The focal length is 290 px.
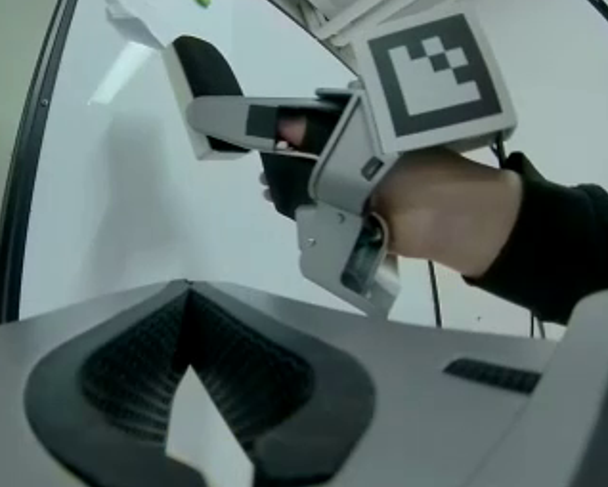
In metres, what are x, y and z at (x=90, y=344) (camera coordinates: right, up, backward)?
(-0.050, -0.030, -0.061)

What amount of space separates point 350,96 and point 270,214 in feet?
0.834

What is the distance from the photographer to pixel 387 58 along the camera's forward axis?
4.84 inches

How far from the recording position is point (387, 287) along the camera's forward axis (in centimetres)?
20.1

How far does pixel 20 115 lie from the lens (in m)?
0.415

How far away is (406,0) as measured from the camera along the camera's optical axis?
1.427 metres

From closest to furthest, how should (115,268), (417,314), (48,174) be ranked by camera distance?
1. (48,174)
2. (115,268)
3. (417,314)

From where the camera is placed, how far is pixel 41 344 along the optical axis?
0.180 feet

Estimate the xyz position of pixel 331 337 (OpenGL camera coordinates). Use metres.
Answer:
(0.008, -0.025, -0.085)

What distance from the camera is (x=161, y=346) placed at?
93 millimetres

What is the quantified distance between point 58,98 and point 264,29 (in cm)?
45.7

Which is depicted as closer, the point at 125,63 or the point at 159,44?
the point at 125,63

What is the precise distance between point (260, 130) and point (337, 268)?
0.300 feet

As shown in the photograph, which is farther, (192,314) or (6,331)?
(192,314)

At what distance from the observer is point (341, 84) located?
755 millimetres

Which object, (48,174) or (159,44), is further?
(159,44)

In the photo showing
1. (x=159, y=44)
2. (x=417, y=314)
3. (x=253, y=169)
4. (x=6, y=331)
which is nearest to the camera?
(x=6, y=331)

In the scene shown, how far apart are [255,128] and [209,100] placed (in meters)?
0.040

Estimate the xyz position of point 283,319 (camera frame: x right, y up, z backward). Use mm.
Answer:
(-5, -23, -92)

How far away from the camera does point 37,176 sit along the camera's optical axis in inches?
5.70

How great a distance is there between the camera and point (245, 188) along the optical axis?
0.345 meters

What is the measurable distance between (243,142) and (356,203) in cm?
7.7

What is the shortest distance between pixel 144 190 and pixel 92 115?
8.4cm
